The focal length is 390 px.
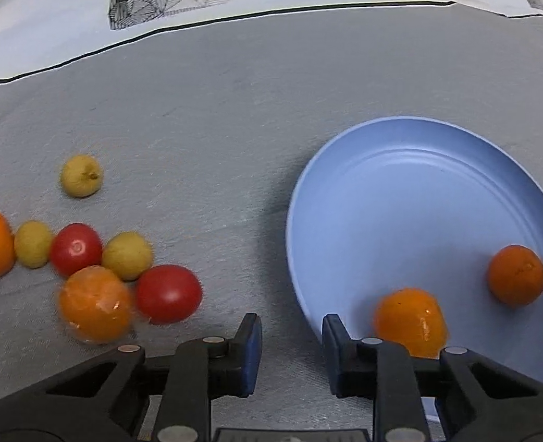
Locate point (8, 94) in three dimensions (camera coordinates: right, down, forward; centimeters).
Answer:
(-22.9, -10.9, 26.6)

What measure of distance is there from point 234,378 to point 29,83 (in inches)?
12.46

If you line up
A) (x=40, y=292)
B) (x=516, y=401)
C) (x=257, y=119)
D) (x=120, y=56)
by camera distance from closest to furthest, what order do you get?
(x=516, y=401) < (x=40, y=292) < (x=257, y=119) < (x=120, y=56)

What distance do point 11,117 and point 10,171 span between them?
57mm

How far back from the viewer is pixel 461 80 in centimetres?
32.1

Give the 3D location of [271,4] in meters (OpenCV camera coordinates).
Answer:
(-0.003, -0.220, 0.351)

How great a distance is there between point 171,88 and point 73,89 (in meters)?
0.085

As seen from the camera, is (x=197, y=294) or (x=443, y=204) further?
(x=443, y=204)

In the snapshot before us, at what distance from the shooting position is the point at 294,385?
184 millimetres

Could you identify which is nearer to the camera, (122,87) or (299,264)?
(299,264)

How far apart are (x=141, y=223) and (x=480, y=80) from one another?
13.06 inches

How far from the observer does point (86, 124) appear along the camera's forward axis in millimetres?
260

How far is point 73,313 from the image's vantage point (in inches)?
6.45

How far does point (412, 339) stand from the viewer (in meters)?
0.160

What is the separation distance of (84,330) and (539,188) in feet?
0.932

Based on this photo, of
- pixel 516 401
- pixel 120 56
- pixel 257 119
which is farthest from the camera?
pixel 120 56

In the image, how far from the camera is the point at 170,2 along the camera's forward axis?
34.9 centimetres

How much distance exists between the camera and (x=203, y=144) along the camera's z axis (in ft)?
0.850

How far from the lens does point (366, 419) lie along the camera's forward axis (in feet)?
0.578

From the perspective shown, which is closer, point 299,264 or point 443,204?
point 299,264

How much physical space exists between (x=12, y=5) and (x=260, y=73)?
31.8 centimetres

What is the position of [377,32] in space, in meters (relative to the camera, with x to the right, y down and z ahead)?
(0.102, -0.187, 0.343)

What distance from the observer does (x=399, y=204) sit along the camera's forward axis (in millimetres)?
223
